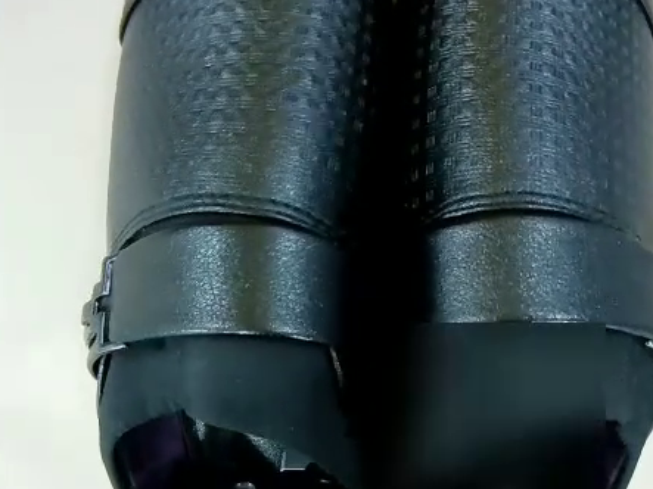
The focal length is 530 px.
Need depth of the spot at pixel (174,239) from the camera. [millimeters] I'd estimate 100 mm.
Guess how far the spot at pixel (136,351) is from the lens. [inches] The depth is 4.1 in.
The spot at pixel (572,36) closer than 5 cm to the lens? no
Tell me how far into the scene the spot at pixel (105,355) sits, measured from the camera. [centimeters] It's 11.1 cm away.
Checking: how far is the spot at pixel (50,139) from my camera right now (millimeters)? Close to 185 mm.
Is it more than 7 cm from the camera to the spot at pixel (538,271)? yes
